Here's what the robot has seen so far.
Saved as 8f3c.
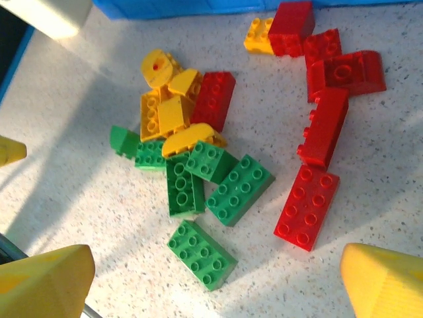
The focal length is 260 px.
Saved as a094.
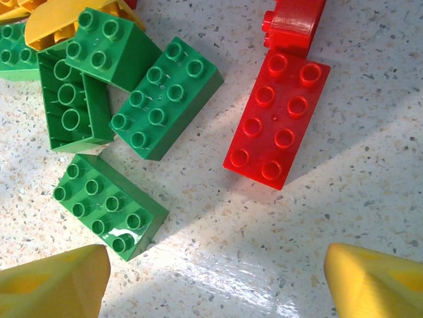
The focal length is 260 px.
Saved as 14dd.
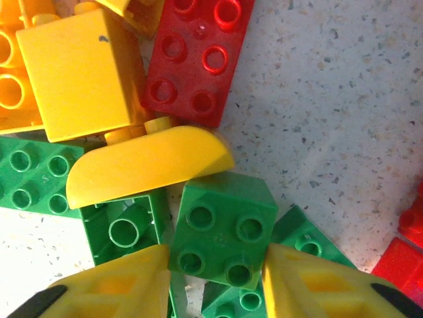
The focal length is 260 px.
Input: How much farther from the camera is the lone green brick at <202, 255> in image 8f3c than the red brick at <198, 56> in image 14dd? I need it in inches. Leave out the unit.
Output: 5
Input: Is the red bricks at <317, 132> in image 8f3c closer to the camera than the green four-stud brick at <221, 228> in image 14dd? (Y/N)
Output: N
